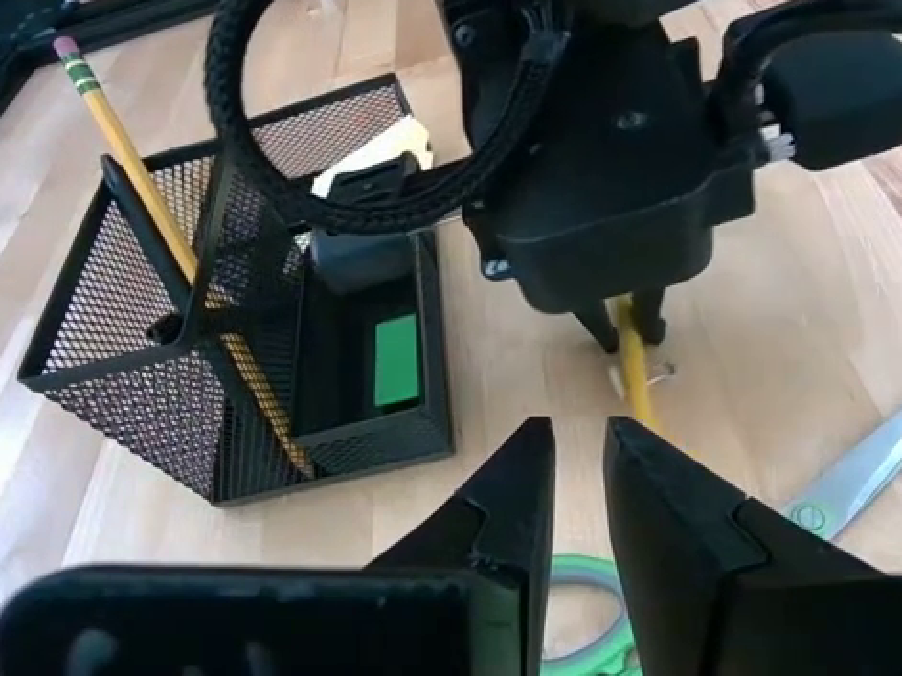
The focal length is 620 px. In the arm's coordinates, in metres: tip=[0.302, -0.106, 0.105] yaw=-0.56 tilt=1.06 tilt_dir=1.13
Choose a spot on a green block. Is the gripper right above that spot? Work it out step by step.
Green block: pixel (395, 359)
Spot straight below the gripper: (617, 628)
Error right in the image ≈ -0.082 m
Error up in the image ≈ 0.109 m
Image right, in the arm's axes = (cos(yaw), sin(yaw)) = (cos(-0.56), sin(-0.56)) = (0.847, -0.531)
Image up, in the arm's axes = (-sin(yaw), cos(yaw)) = (0.531, 0.847)
Move = error right · image right + error up · image up = -0.082 · (0.847, -0.531) + 0.109 · (0.531, 0.847) = (-0.012, 0.136) m
Goal = tip + move = (0.302, -0.106) + (-0.012, 0.136) = (0.290, 0.030) m
Length of the move = √((-0.012)² + 0.136²) = 0.137 m
Lined up (within 0.02 m)? 0.137 ≥ 0.02, so no
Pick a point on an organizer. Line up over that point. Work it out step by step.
Organizer: pixel (276, 355)
Spot straight below the gripper: (617, 628)
Error right in the image ≈ -0.113 m
Error up in the image ≈ 0.088 m
Image right, in the arm's axes = (cos(yaw), sin(yaw)) = (cos(-0.56), sin(-0.56)) = (0.847, -0.531)
Image up, in the arm's axes = (-sin(yaw), cos(yaw)) = (0.531, 0.847)
Move = error right · image right + error up · image up = -0.113 · (0.847, -0.531) + 0.088 · (0.531, 0.847) = (-0.049, 0.135) m
Goal = tip + move = (0.302, -0.106) + (-0.049, 0.135) = (0.253, 0.029) m
Length of the move = √((-0.049)² + 0.135²) = 0.144 m
Lined up already (within 0.02 m)? 0.144 ≥ 0.02, so no
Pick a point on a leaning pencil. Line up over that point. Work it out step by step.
Leaning pencil: pixel (142, 182)
Spot straight below the gripper: (617, 628)
Error right in the image ≈ -0.151 m
Error up in the image ≈ 0.134 m
Image right, in the arm's axes = (cos(yaw), sin(yaw)) = (cos(-0.56), sin(-0.56)) = (0.847, -0.531)
Image up, in the arm's axes = (-sin(yaw), cos(yaw)) = (0.531, 0.847)
Move = error right · image right + error up · image up = -0.151 · (0.847, -0.531) + 0.134 · (0.531, 0.847) = (-0.057, 0.194) m
Goal = tip + move = (0.302, -0.106) + (-0.057, 0.194) = (0.245, 0.088) m
Length of the move = √((-0.057)² + 0.194²) = 0.202 m
Lined up already (within 0.02 m)? 0.202 ≥ 0.02, so no
